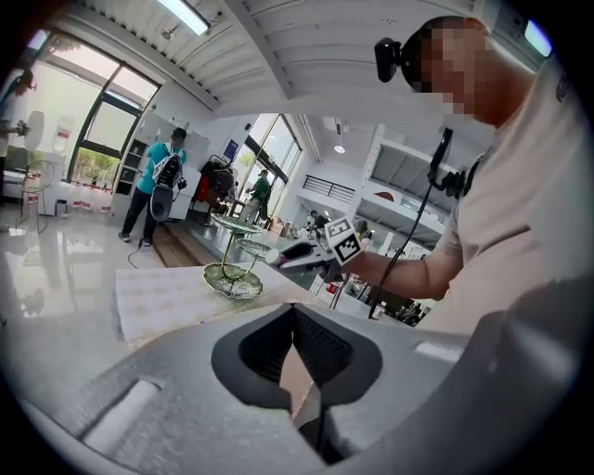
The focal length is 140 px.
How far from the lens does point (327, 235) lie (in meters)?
0.312

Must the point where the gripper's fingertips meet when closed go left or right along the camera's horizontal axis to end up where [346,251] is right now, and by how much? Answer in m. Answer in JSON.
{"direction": "right", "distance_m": 0.104}

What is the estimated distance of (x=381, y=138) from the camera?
0.740m

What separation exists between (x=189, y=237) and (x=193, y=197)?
115.4cm

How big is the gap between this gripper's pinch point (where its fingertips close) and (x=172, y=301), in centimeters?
43.7

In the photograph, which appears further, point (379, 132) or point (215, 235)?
point (215, 235)

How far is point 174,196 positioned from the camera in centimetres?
207.4

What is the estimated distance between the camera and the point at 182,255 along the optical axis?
163.0 cm

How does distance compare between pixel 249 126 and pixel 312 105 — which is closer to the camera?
pixel 312 105

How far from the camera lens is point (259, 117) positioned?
3.619 metres

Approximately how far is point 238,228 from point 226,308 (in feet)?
0.876

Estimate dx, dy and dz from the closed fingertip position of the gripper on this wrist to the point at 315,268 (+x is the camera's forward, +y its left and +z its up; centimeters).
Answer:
(20.7, -3.9, -2.3)

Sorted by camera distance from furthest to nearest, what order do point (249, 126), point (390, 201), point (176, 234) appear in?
point (249, 126) > point (176, 234) > point (390, 201)

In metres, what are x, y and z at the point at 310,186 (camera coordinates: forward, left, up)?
(6.815, -0.789, 2.500)

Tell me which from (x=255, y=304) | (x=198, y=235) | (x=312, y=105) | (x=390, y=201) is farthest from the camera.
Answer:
(x=198, y=235)

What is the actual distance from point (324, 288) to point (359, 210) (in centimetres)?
74.5

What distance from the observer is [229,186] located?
9.420 feet

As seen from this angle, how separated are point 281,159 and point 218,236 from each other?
4.493 metres

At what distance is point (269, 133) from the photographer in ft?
14.163

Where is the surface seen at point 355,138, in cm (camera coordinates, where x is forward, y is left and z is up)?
(470.6, -243.9, 387.6)

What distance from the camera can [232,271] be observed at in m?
0.597

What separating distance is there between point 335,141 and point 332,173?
1495 mm

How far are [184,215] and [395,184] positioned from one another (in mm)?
3421

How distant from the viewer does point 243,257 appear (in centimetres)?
225.5

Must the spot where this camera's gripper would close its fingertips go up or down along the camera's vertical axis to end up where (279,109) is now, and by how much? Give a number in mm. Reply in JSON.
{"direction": "up", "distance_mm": 1984}

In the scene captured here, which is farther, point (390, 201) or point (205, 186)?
point (205, 186)

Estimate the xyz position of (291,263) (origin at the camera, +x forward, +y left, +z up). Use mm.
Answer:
(315, 6, -64)
